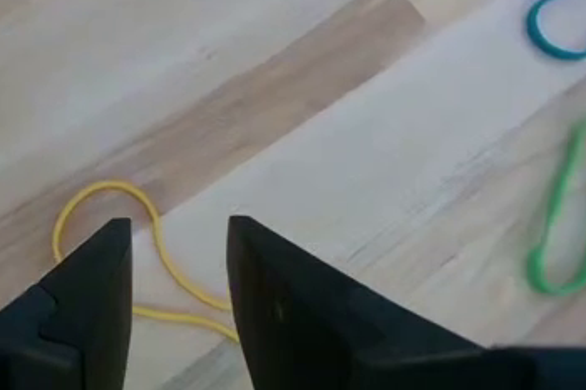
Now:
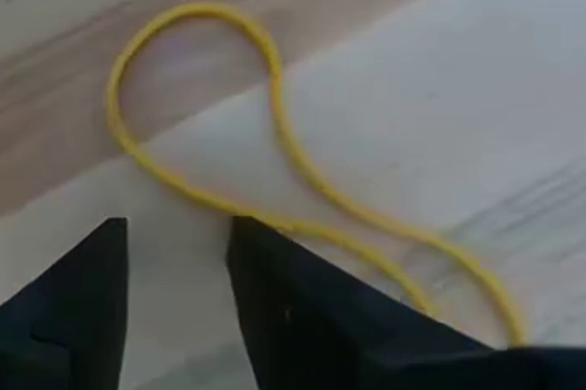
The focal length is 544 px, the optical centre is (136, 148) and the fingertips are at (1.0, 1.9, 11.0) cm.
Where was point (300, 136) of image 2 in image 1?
[174, 258]
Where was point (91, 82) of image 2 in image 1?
[41, 235]
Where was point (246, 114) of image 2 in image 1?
[141, 247]
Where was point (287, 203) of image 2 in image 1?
[172, 302]
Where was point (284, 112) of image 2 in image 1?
[161, 243]
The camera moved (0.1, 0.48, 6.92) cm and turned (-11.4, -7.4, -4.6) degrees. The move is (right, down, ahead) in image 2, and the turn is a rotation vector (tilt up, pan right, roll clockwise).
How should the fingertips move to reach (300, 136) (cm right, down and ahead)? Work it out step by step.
Same point in image 1: (174, 258)
Lens distortion: small
Corrected for the turn = (174, 258) rotated by (11.4, 7.4, 4.6) degrees = (240, 155)
Shift in x = 240 - 300 = -60 px
Pixels from centre = 240 - 136 = 104 px
Depth = (focal length × move right - pixels from centre × move ahead) / shift = (544 × 0.1 - 104 × 6.92) / (-60) = (54.4 - 719.68) / (-60) = -665.28 / (-60) = 11.1 cm
Right of the camera = (x - centre x) × depth / focal length = (300 - 136) × 11.1 / 544 = 3.3 cm
Down from the camera = (y - centre y) × depth / focal length = (136 - 148) × 11.1 / 544 = -0.2 cm
Offset = (right, down, depth) - fingertips = (3.3, -0.2, 11.1) - (1.0, 1.9, 11.0) = (2.3, -2.1, 0.1) cm
Between the fingers? no
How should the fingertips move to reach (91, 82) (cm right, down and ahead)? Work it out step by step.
Same point in image 1: (41, 235)
Lens distortion: small
Corrected for the turn = (41, 235) rotated by (11.4, 7.4, 4.6) degrees = (111, 121)
Shift in y = 121 - 82 = 39 px
Pixels from centre = 121 - 148 = -27 px
Depth = (focal length × move down - pixels from centre × move ahead) / shift = (544 × 0.48 - (-27) × 6.92) / 39 = (261.12 - (-186.84)) / 39 = 447.96 / 39 = 11.5 cm
Right of the camera = (x - centre x) × depth / focal length = (91 - 136) × 11.5 / 544 = -1.0 cm
Down from the camera = (y - centre y) × depth / focal length = (82 - 148) × 11.5 / 544 = -1.4 cm
Offset = (right, down, depth) - fingertips = (-1.0, -1.4, 11.5) - (1.0, 1.9, 11.0) = (-2.0, -3.3, 0.5) cm
Between the fingers? no
